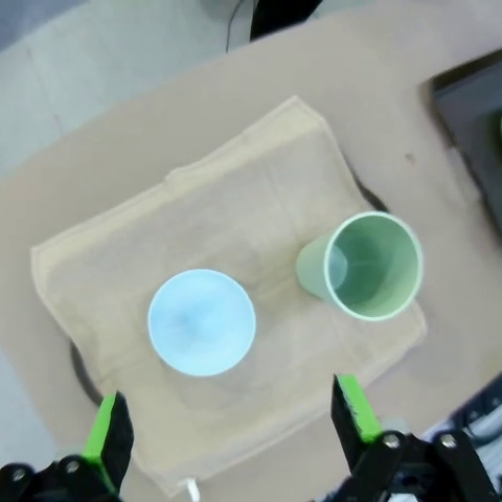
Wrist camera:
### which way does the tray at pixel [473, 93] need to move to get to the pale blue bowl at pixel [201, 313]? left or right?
Left.

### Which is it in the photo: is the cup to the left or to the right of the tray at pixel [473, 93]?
Left.

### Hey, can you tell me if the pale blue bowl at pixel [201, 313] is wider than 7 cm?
Yep.

